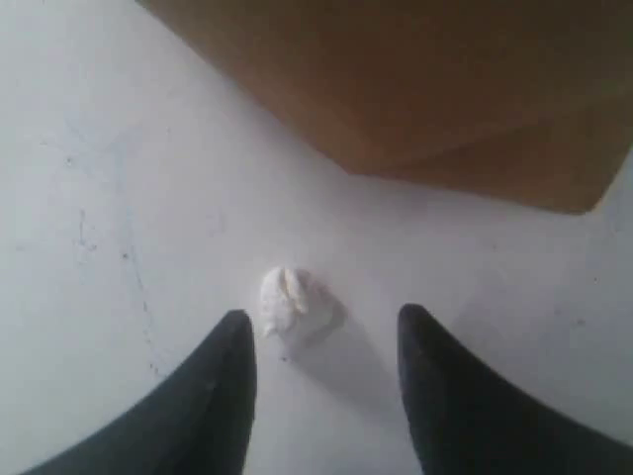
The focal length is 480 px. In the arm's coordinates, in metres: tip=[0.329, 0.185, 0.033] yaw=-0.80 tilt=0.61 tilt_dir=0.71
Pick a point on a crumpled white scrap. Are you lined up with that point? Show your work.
Crumpled white scrap: pixel (286, 298)
Spot straight below the gripper: (335, 354)
Gap right in the picture ≈ -0.015 m
Gap up in the picture ≈ 0.016 m
Picture right, in the arm's axes = (cos(yaw), sin(yaw)) = (cos(-0.80), sin(-0.80)) = (0.697, -0.717)
Picture up, in the arm's axes = (-sin(yaw), cos(yaw)) = (0.717, 0.697)
Move = gap right × picture right + gap up × picture up = -0.015 × (0.697, -0.717) + 0.016 × (0.717, 0.697) = (0.001, 0.022) m
New position = tip + move = (0.329, 0.185) + (0.001, 0.022) = (0.330, 0.207) m
Distance to move = √(0.001² + 0.022²) = 0.022 m
Lined up (within 0.02 m)? 0.022 ≥ 0.02, so no
